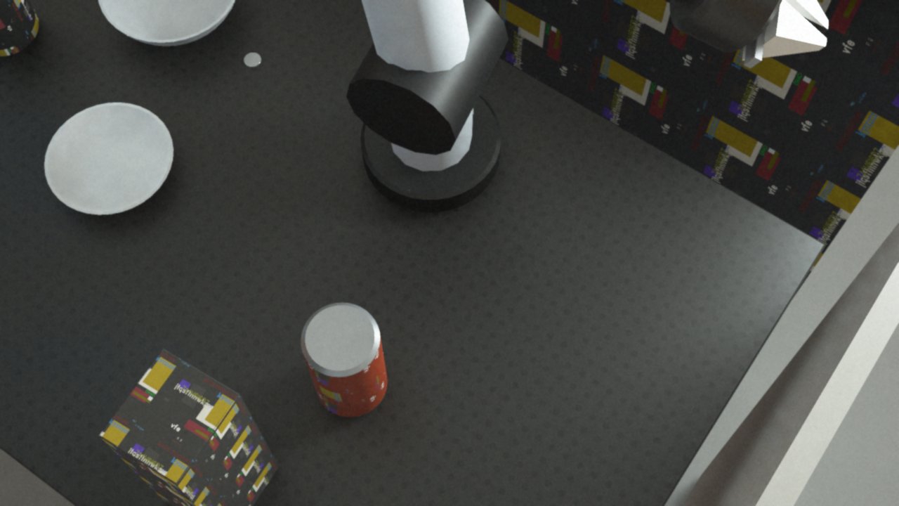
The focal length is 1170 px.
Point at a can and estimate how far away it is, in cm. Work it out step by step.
Position in the image: (345, 358)
Endpoints: (308, 369), (382, 350)
Size in the image = √((382 - 308)² + (369 - 350)²) = 76 px
Actual size ≈ 6.3 cm
Depth = focal length · actual size / size in the image = 1170 · 6.3 / 76 = 97.0 cm
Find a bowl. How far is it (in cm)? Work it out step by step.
Position in the image: (109, 158)
Endpoints: (50, 187), (167, 129)
Size in the image = √((167 - 50)² + (187 - 129)²) = 131 px
Actual size ≈ 12.6 cm
Depth = focal length · actual size / size in the image = 1170 · 12.6 / 131 = 112.5 cm
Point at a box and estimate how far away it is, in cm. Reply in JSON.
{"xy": [190, 438], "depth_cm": 84.1}
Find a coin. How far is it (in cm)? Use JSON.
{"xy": [252, 60], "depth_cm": 122.6}
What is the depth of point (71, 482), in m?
1.042
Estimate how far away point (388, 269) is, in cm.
112.8
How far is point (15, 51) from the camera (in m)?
1.225
